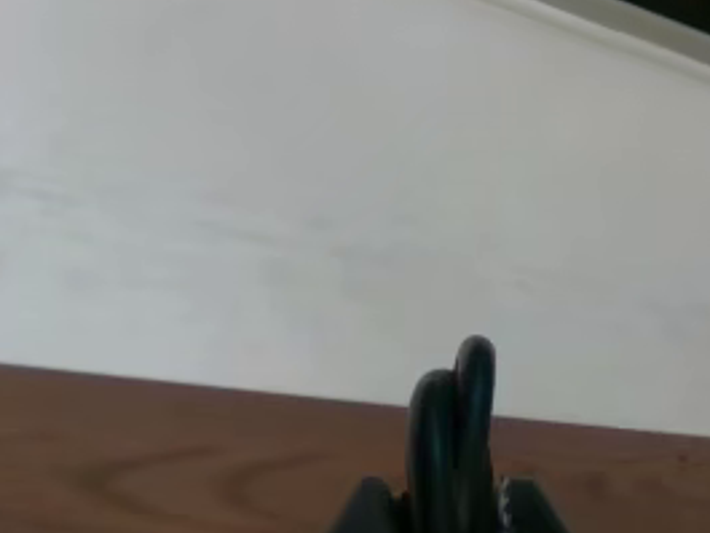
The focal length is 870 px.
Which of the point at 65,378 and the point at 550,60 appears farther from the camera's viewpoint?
the point at 65,378

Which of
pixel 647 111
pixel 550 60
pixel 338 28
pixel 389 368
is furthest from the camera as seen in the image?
pixel 389 368

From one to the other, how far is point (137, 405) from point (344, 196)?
21.7cm

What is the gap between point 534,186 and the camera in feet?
2.195

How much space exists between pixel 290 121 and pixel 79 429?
0.845ft

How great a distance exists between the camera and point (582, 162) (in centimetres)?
66.6

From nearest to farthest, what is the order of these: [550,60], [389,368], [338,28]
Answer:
[338,28], [550,60], [389,368]

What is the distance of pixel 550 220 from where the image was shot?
0.692 m

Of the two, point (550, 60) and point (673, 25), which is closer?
point (550, 60)

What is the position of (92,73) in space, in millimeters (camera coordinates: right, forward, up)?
(-159, 548, 119)

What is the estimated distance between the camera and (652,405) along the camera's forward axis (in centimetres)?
85.6

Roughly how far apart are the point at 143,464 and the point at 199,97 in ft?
0.832

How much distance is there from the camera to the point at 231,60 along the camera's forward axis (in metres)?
0.561

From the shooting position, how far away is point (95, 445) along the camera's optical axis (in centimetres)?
62.2

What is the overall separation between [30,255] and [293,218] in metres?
0.177

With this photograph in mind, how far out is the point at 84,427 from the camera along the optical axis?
633mm

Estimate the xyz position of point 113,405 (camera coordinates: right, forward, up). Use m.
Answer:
(-0.172, 0.659, -0.100)

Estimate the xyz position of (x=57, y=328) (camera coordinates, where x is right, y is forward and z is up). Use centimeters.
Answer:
(-20.9, 64.9, -4.3)

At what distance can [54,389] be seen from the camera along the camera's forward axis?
65.3 centimetres

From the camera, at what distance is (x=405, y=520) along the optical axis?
8.8 centimetres

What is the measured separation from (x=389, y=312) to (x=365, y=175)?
0.429 ft

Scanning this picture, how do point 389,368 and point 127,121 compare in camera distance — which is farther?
point 389,368

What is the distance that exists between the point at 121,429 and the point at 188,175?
188mm
